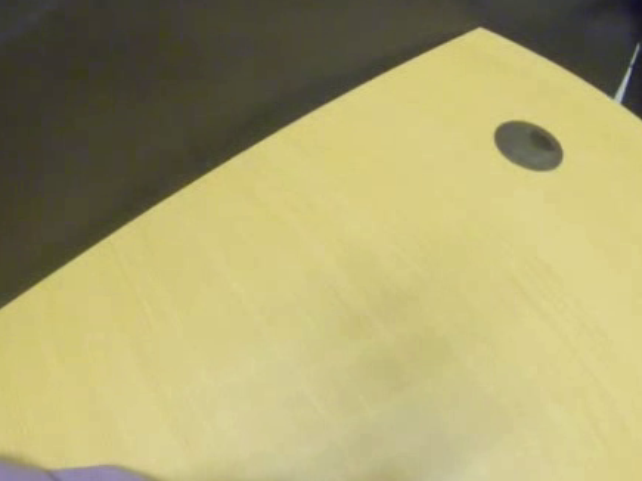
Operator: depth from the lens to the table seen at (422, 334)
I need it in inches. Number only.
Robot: 11.1
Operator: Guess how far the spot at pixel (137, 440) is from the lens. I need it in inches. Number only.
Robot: 10.1
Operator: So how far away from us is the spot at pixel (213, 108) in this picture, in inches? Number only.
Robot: 13.6
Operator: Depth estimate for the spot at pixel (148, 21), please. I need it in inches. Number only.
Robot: 10.4
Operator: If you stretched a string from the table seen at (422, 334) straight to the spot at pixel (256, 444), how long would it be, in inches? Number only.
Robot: 4.9
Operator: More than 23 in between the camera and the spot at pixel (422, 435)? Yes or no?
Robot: No
